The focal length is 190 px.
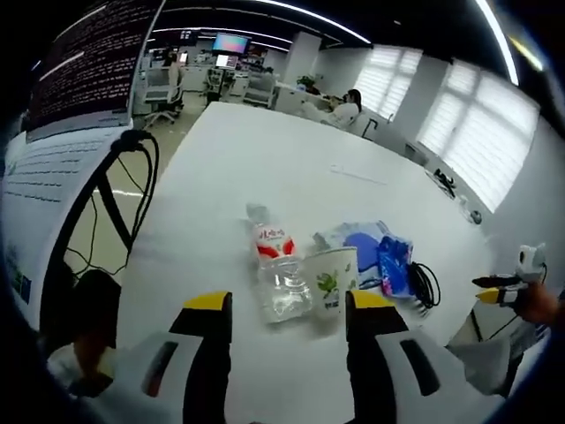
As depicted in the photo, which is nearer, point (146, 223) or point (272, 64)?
point (146, 223)

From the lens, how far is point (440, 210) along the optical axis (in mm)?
739

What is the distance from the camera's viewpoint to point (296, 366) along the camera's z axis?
16.5 cm

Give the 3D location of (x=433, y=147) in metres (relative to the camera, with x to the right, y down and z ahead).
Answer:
(2.208, -0.968, 2.089)

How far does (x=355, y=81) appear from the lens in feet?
12.364

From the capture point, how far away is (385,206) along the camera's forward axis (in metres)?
0.521

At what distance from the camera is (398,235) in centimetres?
43.1

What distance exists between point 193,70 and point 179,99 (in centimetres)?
168.3

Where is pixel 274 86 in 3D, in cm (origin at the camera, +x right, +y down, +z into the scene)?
(-23.0, -205.3, 258.9)

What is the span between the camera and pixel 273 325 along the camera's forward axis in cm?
19.9

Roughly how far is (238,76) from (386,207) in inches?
130.34

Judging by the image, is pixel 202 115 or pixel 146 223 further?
pixel 202 115

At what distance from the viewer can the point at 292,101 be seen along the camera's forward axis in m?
2.767

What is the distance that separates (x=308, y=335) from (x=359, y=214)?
0.318m

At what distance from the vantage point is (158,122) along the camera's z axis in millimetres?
2094

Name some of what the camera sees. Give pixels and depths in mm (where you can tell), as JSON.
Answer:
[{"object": "white table", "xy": [256, 168], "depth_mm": 441}, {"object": "clear plastic bottle", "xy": [275, 266]}, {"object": "white paper cup", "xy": [332, 278], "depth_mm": 204}, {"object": "black coiled cable", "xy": [428, 285]}, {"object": "small strip", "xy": [358, 175], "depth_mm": 620}]

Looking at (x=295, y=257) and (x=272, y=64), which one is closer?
(x=295, y=257)

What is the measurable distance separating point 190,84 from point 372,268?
15.484 ft
